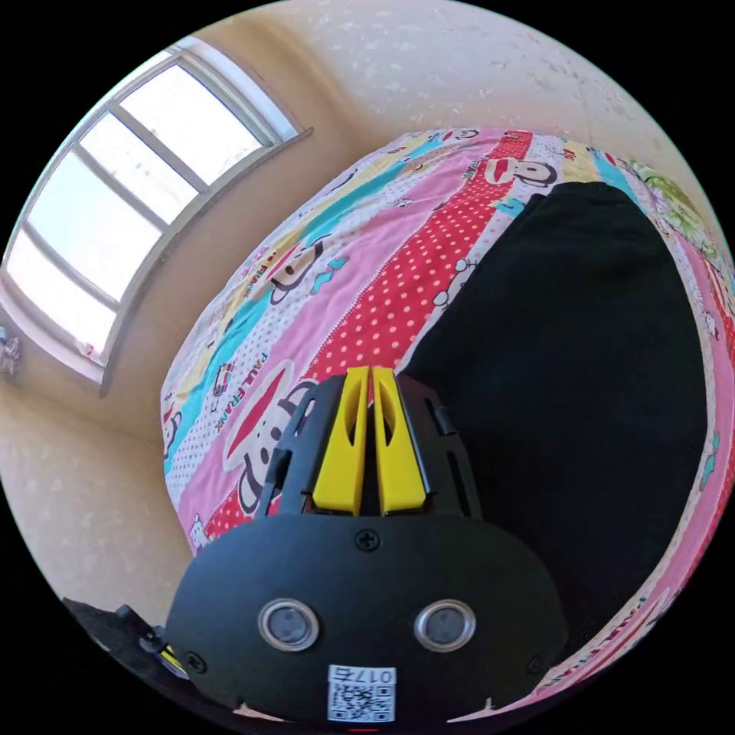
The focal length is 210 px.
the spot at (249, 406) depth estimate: 0.320 meters
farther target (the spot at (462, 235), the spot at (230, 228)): the spot at (230, 228)
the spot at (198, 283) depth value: 0.857 meters
